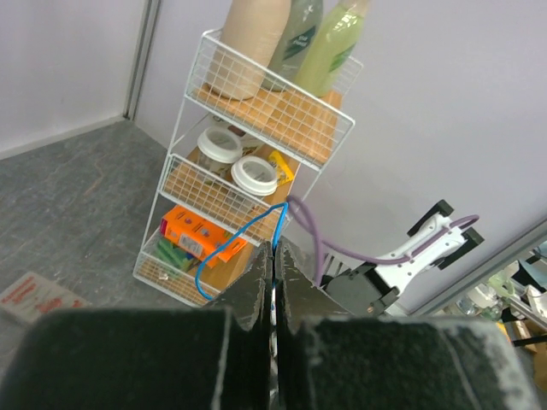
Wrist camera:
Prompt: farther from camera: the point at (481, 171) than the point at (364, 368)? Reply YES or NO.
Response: YES

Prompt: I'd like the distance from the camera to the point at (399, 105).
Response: 69.4 centimeters

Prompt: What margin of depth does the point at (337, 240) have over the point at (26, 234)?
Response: 30.9 centimeters

